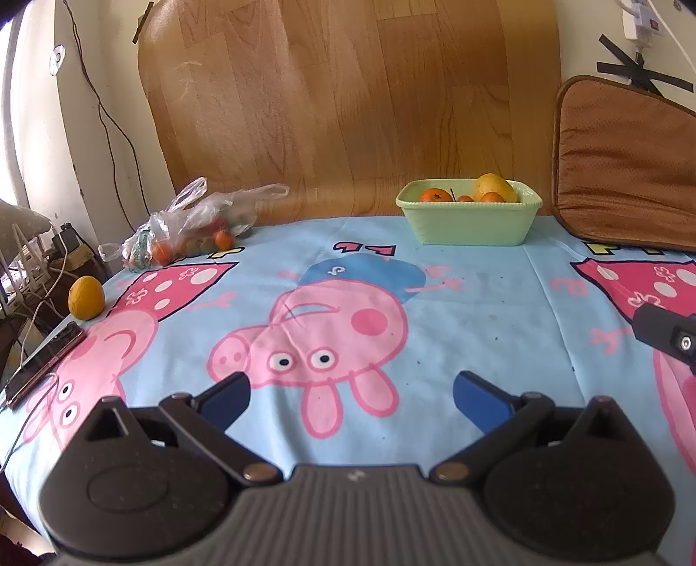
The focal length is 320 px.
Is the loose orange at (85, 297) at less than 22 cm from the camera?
no
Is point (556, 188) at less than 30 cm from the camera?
no
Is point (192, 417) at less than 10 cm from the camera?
yes
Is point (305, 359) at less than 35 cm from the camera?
yes
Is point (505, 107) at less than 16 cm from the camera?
no
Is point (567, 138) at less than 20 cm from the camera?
no
